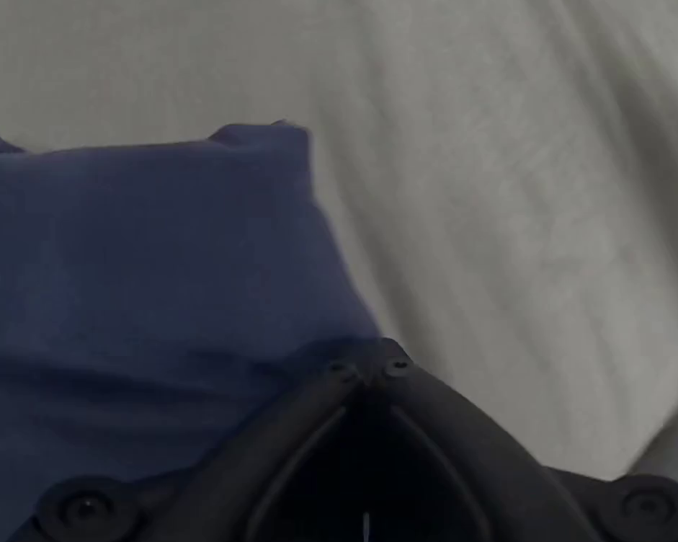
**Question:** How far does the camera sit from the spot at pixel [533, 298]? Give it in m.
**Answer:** Close to 0.139 meters.

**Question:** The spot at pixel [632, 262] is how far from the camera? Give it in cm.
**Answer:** Estimated at 15.0 centimeters.

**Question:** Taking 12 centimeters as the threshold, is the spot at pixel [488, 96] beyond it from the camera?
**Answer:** Yes.

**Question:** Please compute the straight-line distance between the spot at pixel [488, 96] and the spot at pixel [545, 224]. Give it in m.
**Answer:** Roughly 0.061 meters.

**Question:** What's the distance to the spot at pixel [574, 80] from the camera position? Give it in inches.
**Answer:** 6.7 inches from the camera.

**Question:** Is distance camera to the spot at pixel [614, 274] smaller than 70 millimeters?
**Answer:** No.

